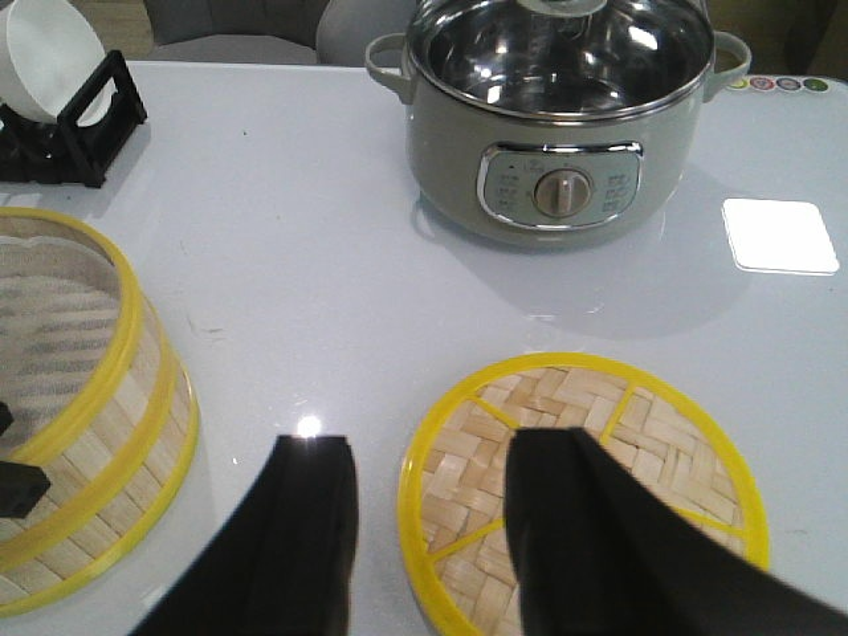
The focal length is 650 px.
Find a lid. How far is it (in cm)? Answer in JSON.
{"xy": [626, 58], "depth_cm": 49.5}
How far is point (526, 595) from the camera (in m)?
0.090
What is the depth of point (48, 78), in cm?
61.0
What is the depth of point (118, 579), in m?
0.394
